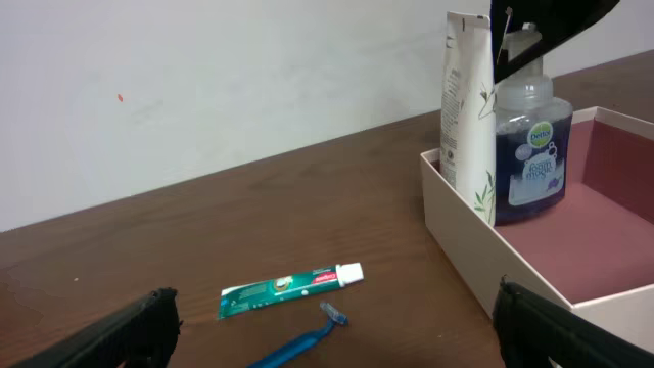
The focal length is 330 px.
**Question:** If the camera were centred on the white tube and should pan to centre the toothpaste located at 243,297, which pan direction would be an error, right or left?
(A) left (B) right
**Answer:** (B)

**Question:** Seen from the camera, does reaching the soap bottle located at 532,113 from its left put the hand between the toothpaste and the soap bottle located at 532,113?
(A) yes (B) no
**Answer:** (A)

**Question:** Does the soap bottle located at 532,113 lie within pixel columns width / 2 to width?
(A) no (B) yes
**Answer:** (B)

